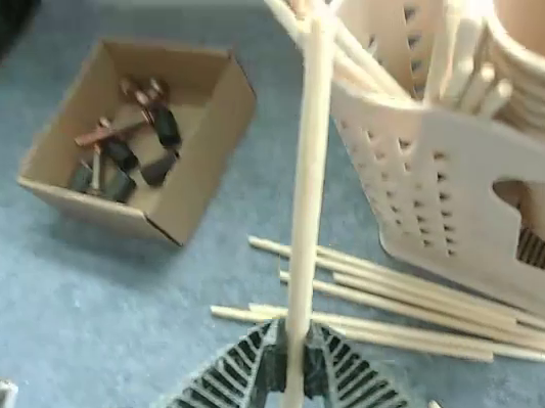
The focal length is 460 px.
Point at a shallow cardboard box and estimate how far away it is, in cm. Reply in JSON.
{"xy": [150, 214], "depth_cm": 33.1}
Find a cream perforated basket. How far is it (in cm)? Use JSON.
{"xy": [443, 174], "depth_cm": 20.1}
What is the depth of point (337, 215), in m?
0.34
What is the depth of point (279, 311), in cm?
31.9
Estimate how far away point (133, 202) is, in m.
0.41
